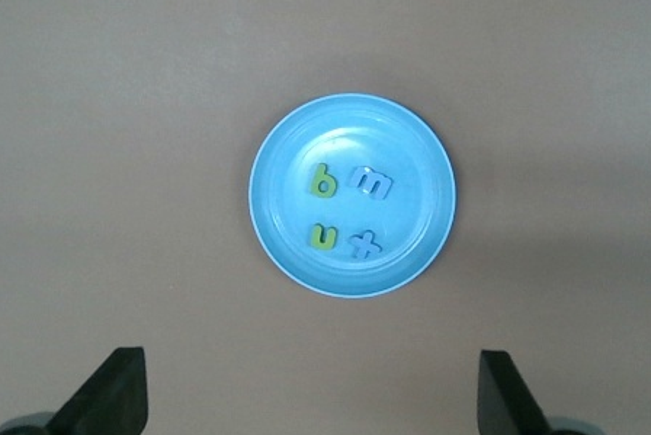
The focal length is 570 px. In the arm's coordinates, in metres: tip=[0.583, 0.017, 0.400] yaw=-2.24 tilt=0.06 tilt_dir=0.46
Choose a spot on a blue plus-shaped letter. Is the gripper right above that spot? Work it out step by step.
Blue plus-shaped letter: pixel (366, 249)
Going straight down, the gripper lands at: (359, 206)
Error right in the picture ≈ 0.007 m
Error up in the picture ≈ -0.044 m
Picture right, in the arm's axes = (cos(yaw), sin(yaw)) = (cos(-2.24), sin(-2.24)) = (-0.620, -0.784)
Picture up, in the arm's axes = (-sin(yaw), cos(yaw)) = (0.784, -0.620)
Move = error right × picture right + error up × picture up = 0.007 × (-0.620, -0.784) + (-0.044) × (0.784, -0.620) = (-0.039, 0.022) m
New position = tip + move = (0.583, 0.017) + (-0.039, 0.022) = (0.544, 0.039) m
Length of the move = √((-0.039)² + 0.022²) = 0.045 m
Lined up (within 0.02 m)? 0.045 ≥ 0.02, so no
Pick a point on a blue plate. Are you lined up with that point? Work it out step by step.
Blue plate: pixel (350, 181)
Going straight down, the gripper lands at: (359, 206)
Error right in the picture ≈ -0.008 m
Error up in the picture ≈ 0.025 m
Picture right, in the arm's axes = (cos(yaw), sin(yaw)) = (cos(-2.24), sin(-2.24)) = (-0.620, -0.784)
Picture up, in the arm's axes = (-sin(yaw), cos(yaw)) = (0.784, -0.620)
Move = error right × picture right + error up × picture up = -0.008 × (-0.620, -0.784) + 0.025 × (0.784, -0.620) = (0.025, -0.009) m
New position = tip + move = (0.583, 0.017) + (0.025, -0.009) = (0.608, 0.008) m
Length of the move = √(0.025² + (-0.009)²) = 0.027 m
Lined up (within 0.02 m)? 0.027 ≥ 0.02, so no
